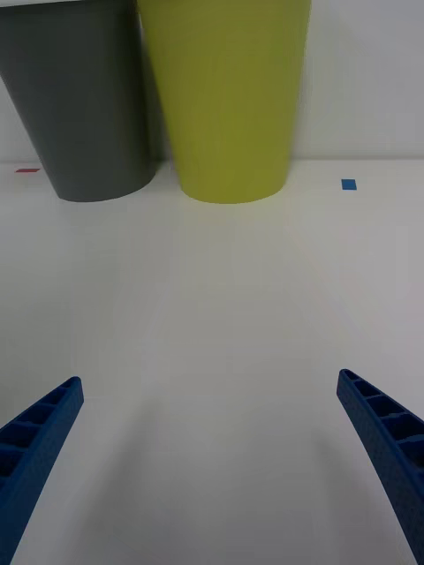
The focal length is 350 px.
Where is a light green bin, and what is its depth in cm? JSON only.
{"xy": [230, 97], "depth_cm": 37.0}
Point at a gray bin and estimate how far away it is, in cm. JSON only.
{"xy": [84, 97], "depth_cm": 42.9}
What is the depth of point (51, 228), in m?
0.48
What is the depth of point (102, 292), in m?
0.36
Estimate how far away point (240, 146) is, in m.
0.41
